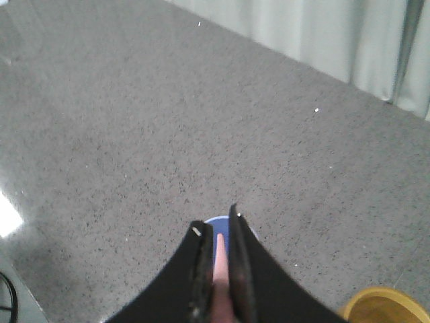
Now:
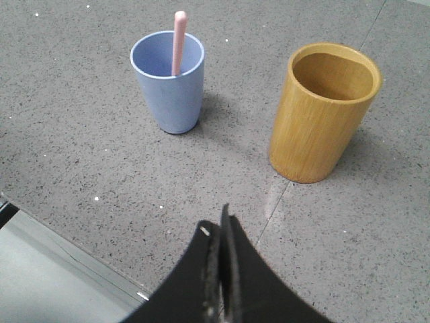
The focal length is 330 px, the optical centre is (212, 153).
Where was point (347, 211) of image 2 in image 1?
out of view
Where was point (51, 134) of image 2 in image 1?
[107, 268]
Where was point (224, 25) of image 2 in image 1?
[289, 158]
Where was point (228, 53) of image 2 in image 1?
[289, 196]
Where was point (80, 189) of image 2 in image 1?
out of view
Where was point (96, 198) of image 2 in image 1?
out of view
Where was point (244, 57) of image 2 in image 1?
[304, 205]
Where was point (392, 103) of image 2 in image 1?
out of view
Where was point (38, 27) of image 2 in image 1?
[117, 134]
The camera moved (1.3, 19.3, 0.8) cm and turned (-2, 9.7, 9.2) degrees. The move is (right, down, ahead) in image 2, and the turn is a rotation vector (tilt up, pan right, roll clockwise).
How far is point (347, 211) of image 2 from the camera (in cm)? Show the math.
In image 1: out of view, so can't triangulate
Depth by eye ≈ 36.1 cm
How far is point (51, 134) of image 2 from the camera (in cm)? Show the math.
In image 1: (107, 268)
Lens distortion: small
Without the rotation = (107, 268) rotated by (2, -9.7, -9.2) degrees = (64, 283)
Disparity in y = 283 − 134 = 149 px
Pixels from centre = 283 − 153 = 130 px
Depth = (focal length × move down − pixels from centre × move ahead) ÷ disparity = (330 × 19.3 − 130 × 0.8) ÷ 149 = (6369 − 104) ÷ 149 = 6265 ÷ 149 = 42.0 cm
